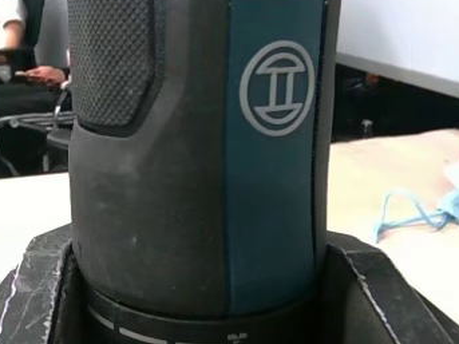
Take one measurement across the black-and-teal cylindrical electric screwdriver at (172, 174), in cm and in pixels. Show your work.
Physical span ≈ 3.5 cm
Opposite edges: (70, 174), (325, 174)
Span in pixels = 325 - 70 = 255 px
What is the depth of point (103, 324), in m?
0.07
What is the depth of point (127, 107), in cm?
6.4
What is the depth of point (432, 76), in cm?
91.1
